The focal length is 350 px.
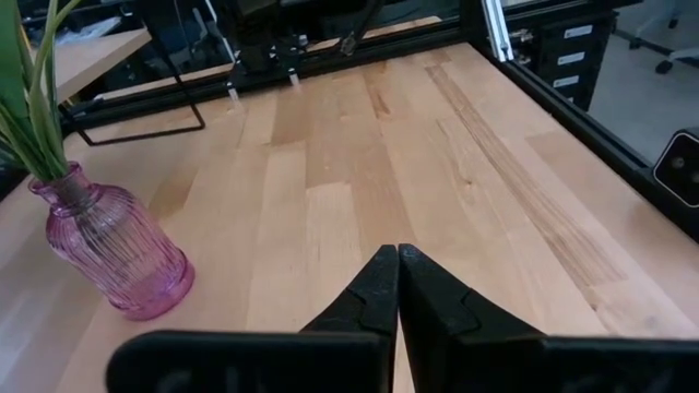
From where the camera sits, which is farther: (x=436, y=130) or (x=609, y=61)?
(x=609, y=61)

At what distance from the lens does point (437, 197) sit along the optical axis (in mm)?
330

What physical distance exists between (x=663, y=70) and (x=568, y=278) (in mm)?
2548

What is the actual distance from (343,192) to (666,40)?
2.872 meters

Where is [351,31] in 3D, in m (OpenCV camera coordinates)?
(-0.003, -0.278, 0.579)

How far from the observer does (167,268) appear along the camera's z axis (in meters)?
0.282

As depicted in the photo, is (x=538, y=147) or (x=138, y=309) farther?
(x=538, y=147)

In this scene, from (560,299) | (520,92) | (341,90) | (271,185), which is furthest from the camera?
(341,90)

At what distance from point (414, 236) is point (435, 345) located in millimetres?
235

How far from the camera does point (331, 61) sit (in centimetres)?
59.9

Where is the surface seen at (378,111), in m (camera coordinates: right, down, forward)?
(0.034, -0.118, 0.473)

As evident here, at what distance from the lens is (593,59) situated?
0.622m

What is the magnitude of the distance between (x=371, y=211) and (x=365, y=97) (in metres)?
0.240

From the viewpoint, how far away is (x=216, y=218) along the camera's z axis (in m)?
0.367

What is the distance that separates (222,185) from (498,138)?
12.41 inches

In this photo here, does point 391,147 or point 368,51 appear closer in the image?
point 391,147

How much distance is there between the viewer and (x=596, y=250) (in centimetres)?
25.6

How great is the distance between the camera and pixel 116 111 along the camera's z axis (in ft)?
2.025

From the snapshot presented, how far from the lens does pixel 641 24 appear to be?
95.13 inches

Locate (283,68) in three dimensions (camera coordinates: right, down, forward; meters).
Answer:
(-0.118, -0.224, 0.598)

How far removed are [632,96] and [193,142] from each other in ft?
7.424

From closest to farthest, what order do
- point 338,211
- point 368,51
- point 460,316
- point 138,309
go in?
point 460,316 < point 138,309 < point 338,211 < point 368,51

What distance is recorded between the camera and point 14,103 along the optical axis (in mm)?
197
